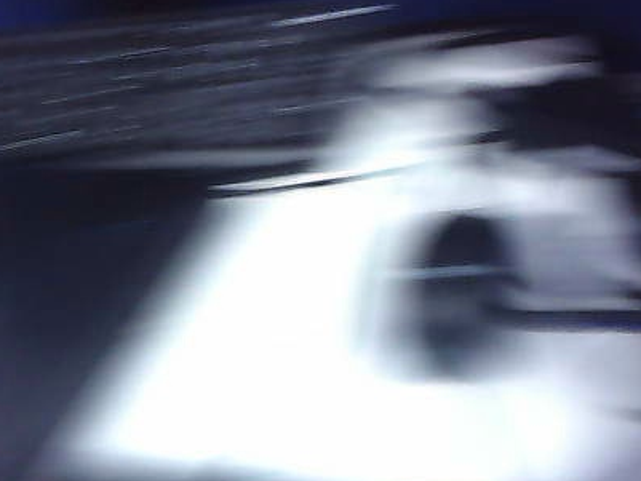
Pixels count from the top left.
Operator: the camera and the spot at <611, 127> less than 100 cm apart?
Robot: Yes
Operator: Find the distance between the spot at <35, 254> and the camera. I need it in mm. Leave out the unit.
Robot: 362
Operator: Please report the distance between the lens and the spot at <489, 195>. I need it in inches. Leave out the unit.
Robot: 15.9
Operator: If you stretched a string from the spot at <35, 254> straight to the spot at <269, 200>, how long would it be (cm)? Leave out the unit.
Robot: 13.5
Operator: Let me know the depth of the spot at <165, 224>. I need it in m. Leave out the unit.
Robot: 0.371
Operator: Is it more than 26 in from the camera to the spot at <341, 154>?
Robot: No
